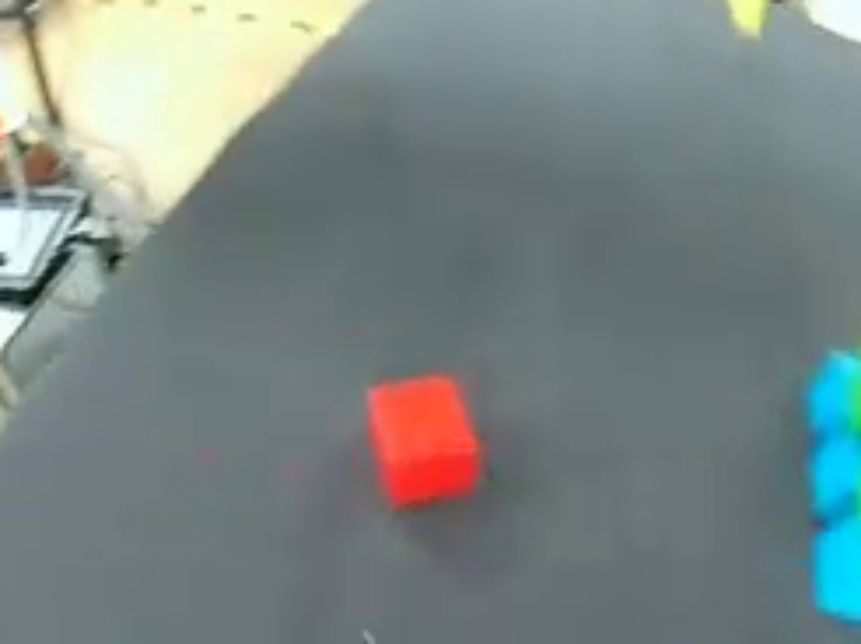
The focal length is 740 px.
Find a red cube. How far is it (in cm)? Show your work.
Location: (418, 421)
Edges: (412, 379), (436, 499)
Size in pixels = sqrt((436 - 412)^2 + (499 - 379)^2) = 122 px
Real size ≈ 4.4 cm
Distance = focal length * real size / size in pixels = 740 * 4.4 / 122 = 26.7 cm
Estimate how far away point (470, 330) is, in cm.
31.7
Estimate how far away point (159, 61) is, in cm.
172.2
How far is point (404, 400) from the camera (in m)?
0.256
